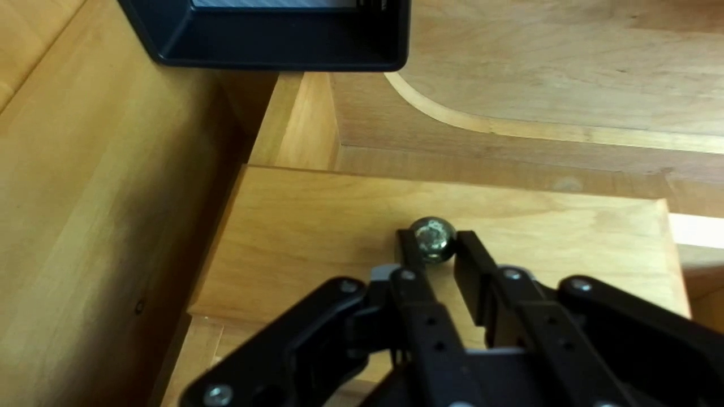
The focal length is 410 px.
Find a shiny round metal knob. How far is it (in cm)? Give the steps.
Location: (433, 229)
Opposite edges: (427, 217), (446, 260)
Size in pixels = √((446 - 427)² + (260 - 217)²) = 47 px
Physical size ≈ 1.9 cm
Depth = focal length × physical size / size in pixels = 410 × 1.9 / 47 = 16.6 cm
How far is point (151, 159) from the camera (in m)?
0.289
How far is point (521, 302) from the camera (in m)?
0.108
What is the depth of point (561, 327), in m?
0.095
